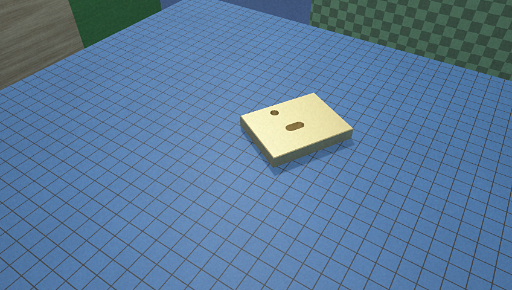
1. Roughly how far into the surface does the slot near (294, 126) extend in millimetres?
approx. 6 mm
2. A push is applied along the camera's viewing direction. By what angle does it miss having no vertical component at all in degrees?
approx. 43 degrees
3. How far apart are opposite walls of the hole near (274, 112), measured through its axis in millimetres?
approx. 6 mm
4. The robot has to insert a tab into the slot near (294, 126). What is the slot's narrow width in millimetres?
approx. 7 mm
